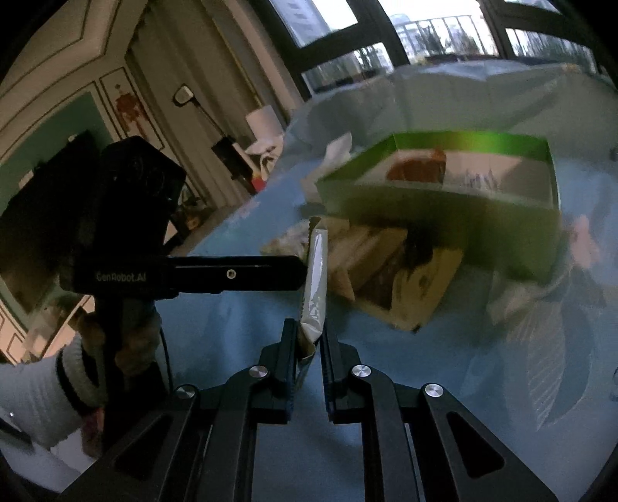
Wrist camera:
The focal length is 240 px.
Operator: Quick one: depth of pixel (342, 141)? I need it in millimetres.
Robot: The depth is 351 mm.
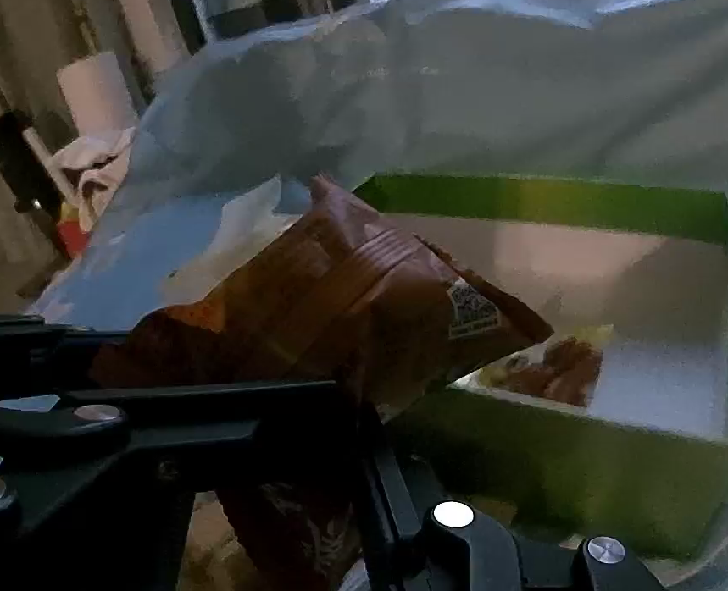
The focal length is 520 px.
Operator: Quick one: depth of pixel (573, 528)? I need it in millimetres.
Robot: The depth is 192 mm.
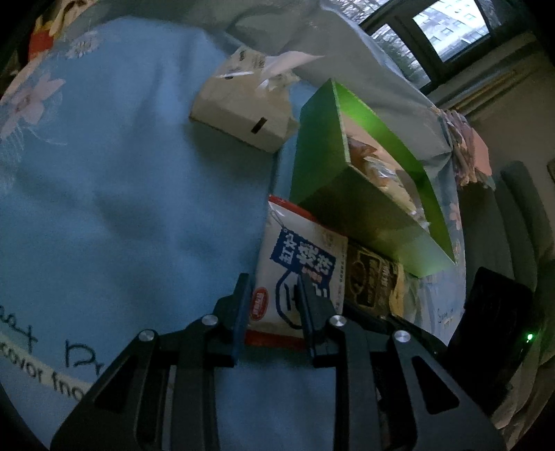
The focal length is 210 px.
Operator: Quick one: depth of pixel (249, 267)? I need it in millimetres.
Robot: The depth is 138 mm.
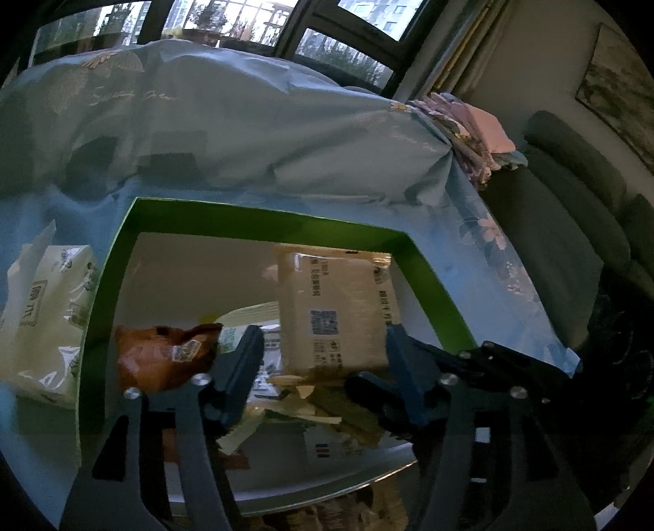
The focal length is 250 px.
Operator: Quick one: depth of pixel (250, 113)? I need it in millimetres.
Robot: The depth is 326 mm.
